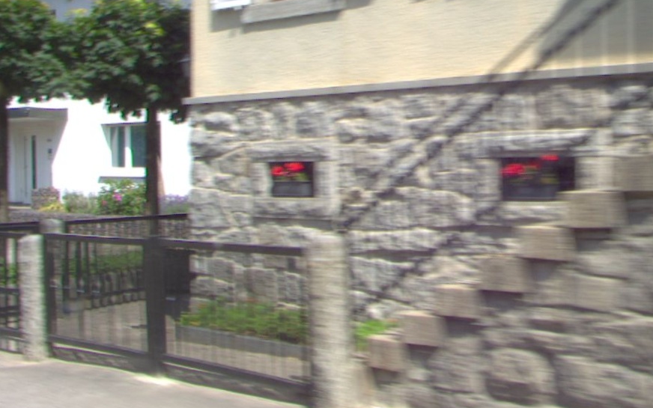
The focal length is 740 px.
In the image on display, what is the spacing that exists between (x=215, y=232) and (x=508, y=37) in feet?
11.6

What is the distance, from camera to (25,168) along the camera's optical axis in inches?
859

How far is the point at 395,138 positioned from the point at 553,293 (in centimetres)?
239

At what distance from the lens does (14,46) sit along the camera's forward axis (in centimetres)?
840

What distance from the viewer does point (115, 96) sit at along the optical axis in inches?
430

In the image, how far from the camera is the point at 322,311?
4.50 metres

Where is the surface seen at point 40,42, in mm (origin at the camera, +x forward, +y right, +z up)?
(8830, -3142, 1746)

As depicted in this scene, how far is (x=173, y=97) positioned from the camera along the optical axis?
34.3 ft

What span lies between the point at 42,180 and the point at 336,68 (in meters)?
16.8

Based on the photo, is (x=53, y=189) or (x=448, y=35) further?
(x=53, y=189)

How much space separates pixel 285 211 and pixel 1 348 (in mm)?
3011

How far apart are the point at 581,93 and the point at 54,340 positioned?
15.9ft

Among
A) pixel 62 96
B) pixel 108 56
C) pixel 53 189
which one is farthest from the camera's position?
pixel 53 189

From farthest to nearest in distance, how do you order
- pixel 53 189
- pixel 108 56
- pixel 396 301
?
pixel 53 189, pixel 108 56, pixel 396 301

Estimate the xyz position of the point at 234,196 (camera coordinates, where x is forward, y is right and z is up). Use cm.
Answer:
(716, -84, 7)

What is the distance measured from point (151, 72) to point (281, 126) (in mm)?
3750

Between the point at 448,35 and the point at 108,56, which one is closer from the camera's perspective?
the point at 448,35

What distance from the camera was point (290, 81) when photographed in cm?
672

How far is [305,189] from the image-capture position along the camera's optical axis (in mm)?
6574

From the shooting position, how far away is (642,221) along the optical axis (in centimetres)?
349

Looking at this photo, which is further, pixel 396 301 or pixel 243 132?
pixel 243 132

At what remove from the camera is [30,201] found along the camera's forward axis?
21.7m

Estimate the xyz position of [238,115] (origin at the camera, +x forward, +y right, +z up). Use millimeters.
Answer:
(7139, -798, 801)
